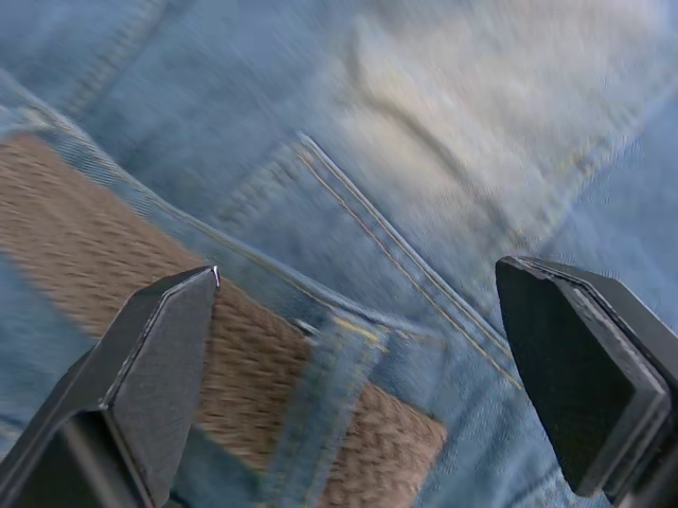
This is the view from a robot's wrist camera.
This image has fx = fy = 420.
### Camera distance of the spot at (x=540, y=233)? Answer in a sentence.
The spot at (x=540, y=233) is at a depth of 15.9 cm.

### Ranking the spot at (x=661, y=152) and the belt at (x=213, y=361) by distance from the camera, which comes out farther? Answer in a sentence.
In terms of distance to the camera, between the spot at (x=661, y=152) and the belt at (x=213, y=361) the larger belongs to the spot at (x=661, y=152).

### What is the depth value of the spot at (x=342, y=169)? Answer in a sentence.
The range from the camera to the spot at (x=342, y=169) is 15.9 cm.

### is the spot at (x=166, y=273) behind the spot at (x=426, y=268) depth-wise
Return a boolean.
false

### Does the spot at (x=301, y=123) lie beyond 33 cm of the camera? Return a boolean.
false

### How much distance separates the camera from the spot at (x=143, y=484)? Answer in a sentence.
The camera is separated from the spot at (x=143, y=484) by 6.4 cm.

